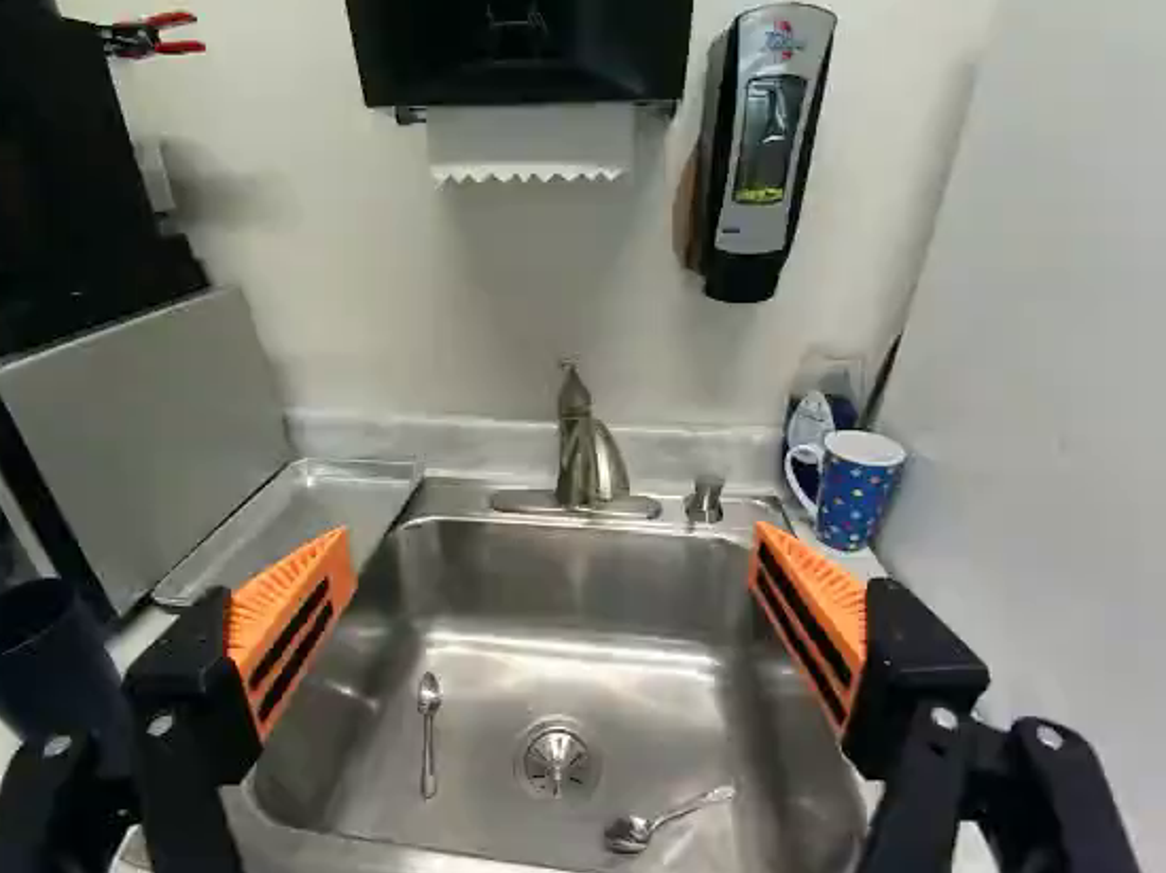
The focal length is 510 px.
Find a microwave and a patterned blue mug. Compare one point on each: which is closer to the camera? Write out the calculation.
Microwave: at (83, 460), depth ≈ 50.5 cm
Patterned blue mug: at (859, 465), depth ≈ 60.8 cm
Comparison: 50.5 < 60.8
Answer: microwave
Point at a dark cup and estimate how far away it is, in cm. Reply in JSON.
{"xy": [26, 647], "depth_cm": 36.1}
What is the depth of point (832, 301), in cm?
69.2
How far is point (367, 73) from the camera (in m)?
0.45
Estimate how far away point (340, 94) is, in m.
0.65
